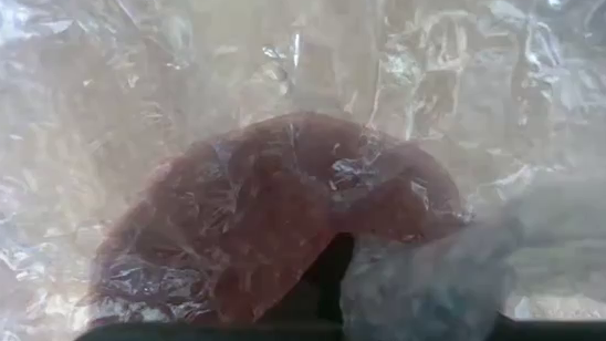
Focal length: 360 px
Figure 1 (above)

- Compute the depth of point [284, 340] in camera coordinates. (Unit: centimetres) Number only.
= 3.3
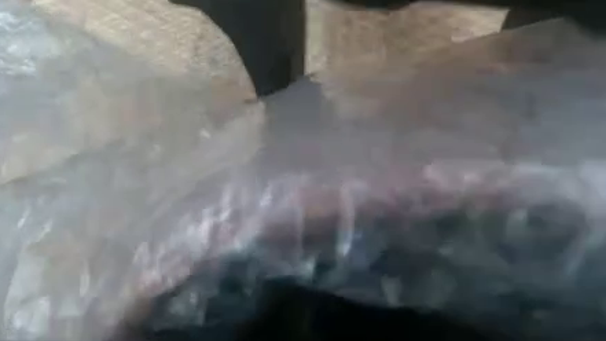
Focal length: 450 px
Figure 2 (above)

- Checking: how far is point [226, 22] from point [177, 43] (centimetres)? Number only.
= 11.0
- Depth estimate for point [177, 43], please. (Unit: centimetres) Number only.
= 21.4
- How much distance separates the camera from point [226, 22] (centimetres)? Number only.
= 11.5
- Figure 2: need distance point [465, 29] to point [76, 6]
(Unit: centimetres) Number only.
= 19.9
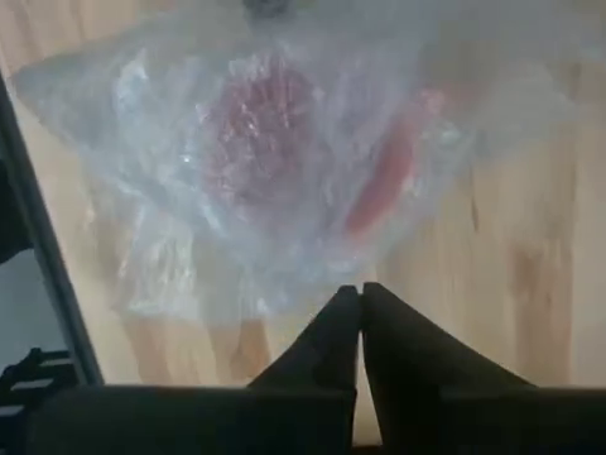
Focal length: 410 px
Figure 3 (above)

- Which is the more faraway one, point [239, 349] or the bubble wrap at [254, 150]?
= point [239, 349]
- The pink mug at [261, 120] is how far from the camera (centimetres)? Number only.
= 26.6
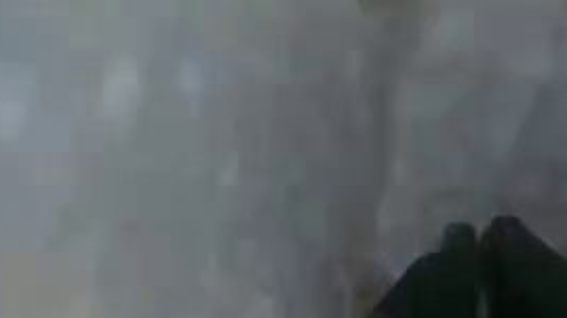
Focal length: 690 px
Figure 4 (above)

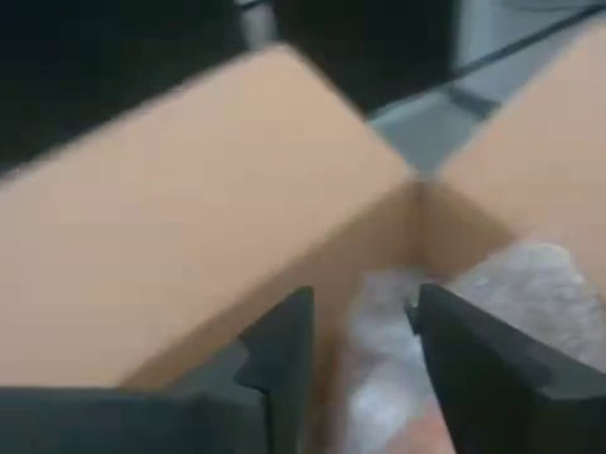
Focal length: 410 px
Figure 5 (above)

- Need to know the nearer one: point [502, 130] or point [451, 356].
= point [451, 356]
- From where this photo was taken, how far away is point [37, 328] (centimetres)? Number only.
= 19.7
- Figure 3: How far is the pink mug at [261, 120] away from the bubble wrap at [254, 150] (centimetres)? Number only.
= 2.0
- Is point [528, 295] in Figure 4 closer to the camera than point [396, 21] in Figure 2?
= Yes.
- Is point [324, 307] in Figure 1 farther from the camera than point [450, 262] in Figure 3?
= No.
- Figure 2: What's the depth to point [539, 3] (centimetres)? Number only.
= 6.5
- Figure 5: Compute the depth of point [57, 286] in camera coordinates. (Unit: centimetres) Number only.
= 20.7
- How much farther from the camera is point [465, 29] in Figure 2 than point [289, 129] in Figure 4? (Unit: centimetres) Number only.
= 3.3
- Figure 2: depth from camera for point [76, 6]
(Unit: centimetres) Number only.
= 22.1
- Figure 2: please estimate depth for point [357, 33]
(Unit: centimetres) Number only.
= 22.5
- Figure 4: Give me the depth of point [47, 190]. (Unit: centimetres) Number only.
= 22.7
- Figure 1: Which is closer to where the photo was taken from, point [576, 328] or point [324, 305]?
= point [576, 328]
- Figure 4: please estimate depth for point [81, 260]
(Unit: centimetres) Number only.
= 22.0
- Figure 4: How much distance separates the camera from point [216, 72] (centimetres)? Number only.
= 21.3
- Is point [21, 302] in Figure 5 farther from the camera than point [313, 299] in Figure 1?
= Yes.
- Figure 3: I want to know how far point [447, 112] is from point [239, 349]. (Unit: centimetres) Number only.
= 22.4
